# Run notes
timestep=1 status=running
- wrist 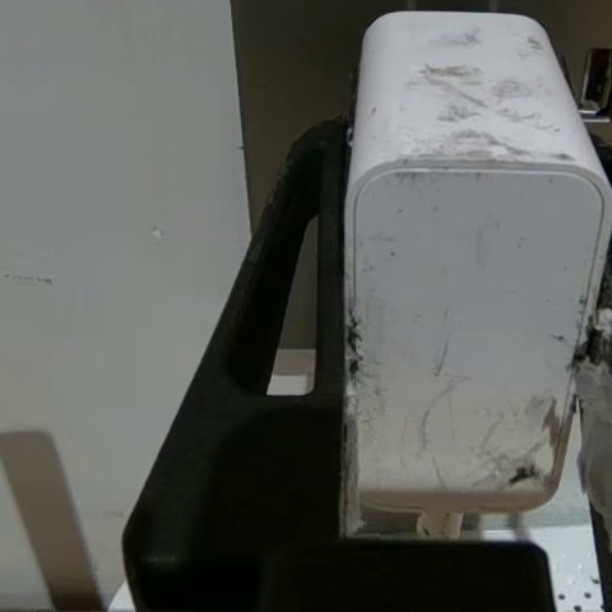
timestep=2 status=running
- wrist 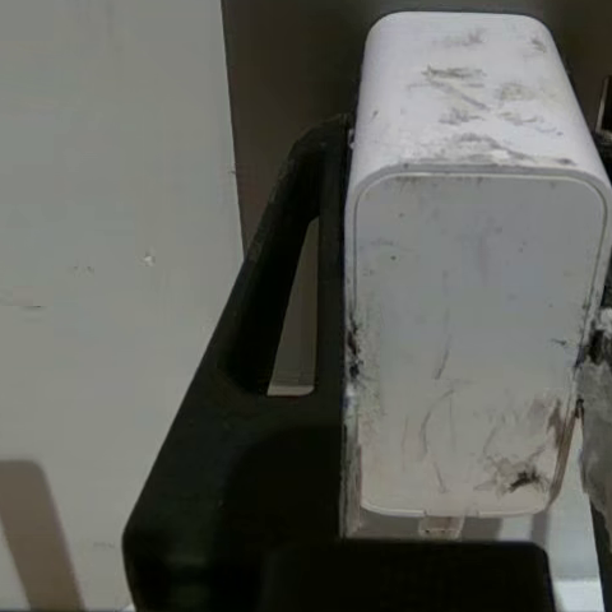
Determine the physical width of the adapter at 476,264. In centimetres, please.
3 cm.
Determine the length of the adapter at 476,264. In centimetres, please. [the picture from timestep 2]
7 cm.
